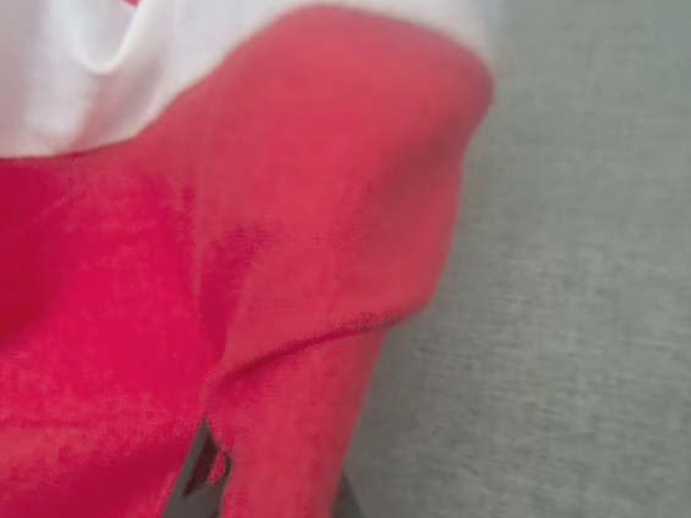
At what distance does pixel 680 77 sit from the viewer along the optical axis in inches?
5.57

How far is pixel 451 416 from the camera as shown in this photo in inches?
4.23

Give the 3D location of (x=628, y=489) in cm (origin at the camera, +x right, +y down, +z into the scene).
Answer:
(4.4, 3.6, 9.8)

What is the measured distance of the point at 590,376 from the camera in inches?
4.26

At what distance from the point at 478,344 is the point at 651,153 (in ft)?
0.180

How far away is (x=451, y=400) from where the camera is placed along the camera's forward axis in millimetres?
109

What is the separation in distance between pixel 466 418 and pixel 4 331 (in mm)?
100

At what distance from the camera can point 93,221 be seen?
0.129 meters

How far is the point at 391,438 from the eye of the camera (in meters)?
0.107

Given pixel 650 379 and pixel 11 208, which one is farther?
pixel 11 208

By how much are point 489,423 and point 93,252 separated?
3.46 inches

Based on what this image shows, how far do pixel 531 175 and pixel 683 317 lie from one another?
40 millimetres

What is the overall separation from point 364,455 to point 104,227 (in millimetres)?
74

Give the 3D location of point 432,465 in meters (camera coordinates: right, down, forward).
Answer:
(0.015, 0.035, 0.104)

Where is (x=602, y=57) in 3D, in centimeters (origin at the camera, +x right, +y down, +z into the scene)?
(5.8, -4.5, 14.8)

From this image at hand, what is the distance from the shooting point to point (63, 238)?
0.130m

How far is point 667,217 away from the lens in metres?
0.123

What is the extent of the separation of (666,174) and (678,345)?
0.121 ft

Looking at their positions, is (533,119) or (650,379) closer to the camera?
(650,379)

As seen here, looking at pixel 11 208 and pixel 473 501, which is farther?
pixel 11 208

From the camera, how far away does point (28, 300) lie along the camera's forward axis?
0.127 metres
